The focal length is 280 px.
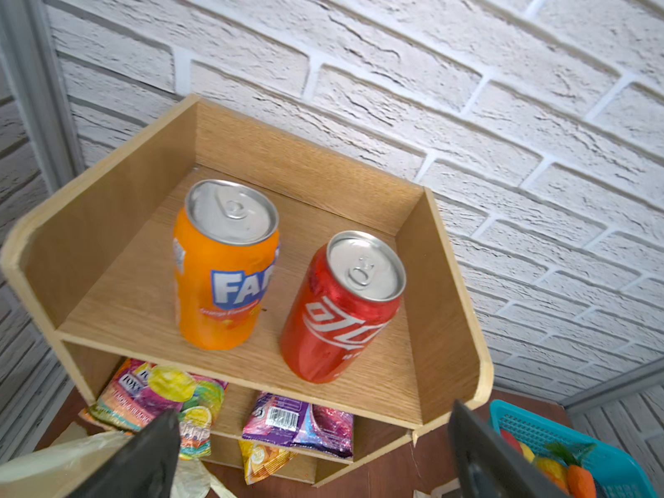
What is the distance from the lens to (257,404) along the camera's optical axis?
0.335 m

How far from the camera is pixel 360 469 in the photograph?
49.4 centimetres

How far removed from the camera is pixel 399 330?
0.997ft

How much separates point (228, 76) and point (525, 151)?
14.84 inches

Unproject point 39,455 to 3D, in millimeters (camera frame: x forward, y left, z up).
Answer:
(289, 334, -220)

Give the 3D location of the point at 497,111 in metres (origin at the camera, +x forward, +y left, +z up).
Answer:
(0.343, -0.191, 0.149)

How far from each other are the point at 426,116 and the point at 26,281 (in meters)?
0.391

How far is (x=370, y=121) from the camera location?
1.164 ft

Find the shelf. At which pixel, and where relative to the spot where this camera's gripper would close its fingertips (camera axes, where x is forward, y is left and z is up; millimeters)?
(441, 302), offset (178, -109, 6)

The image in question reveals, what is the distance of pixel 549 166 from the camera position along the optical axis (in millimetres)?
387

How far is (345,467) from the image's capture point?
0.374 metres

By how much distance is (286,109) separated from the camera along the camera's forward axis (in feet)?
1.149

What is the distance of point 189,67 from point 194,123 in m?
0.057

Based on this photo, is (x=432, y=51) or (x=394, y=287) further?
(x=432, y=51)

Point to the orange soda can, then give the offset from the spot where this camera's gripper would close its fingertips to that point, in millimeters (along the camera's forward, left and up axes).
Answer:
(226,267), offset (63, 54, 44)

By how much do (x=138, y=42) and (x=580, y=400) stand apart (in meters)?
1.182

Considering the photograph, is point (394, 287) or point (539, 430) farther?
point (539, 430)

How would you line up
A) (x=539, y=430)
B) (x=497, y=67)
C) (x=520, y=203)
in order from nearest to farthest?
1. (x=497, y=67)
2. (x=520, y=203)
3. (x=539, y=430)

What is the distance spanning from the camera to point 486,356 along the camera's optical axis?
21.2 cm
